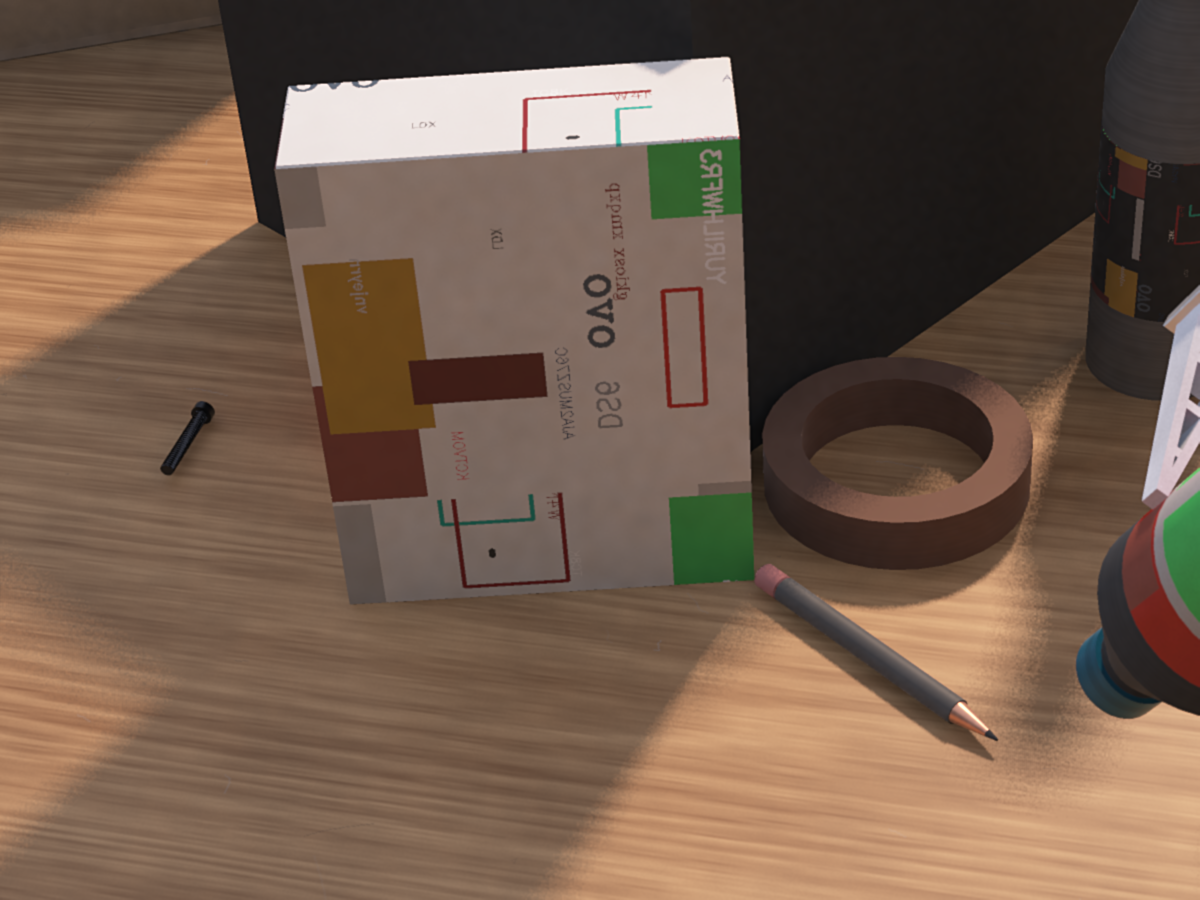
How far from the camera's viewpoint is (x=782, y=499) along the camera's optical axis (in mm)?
952

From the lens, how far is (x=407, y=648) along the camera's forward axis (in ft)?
3.02

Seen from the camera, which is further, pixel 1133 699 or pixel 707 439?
pixel 707 439

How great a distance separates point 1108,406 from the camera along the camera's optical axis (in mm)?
1009

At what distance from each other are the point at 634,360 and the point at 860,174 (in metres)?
0.16

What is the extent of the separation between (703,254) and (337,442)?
155 mm

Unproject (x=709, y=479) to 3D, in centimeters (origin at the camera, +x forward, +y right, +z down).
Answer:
(90.6, 4.1, 1.1)

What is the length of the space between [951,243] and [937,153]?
0.05m

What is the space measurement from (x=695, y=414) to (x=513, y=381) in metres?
0.07

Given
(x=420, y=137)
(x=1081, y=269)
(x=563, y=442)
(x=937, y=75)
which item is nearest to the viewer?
(x=420, y=137)

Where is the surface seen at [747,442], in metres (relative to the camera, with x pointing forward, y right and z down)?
(0.895, 0.054, -0.003)

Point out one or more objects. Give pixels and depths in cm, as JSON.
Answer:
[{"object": "bolt", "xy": [188, 435], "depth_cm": 102.4}, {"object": "pen", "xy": [870, 650], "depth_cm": 89.0}]

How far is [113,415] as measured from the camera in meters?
1.05

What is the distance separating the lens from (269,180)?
1.14 meters

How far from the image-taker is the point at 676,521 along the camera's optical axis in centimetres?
91.8

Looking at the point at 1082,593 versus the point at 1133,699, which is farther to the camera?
the point at 1082,593

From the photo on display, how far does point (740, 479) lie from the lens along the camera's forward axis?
0.91 metres

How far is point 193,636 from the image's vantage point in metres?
0.93
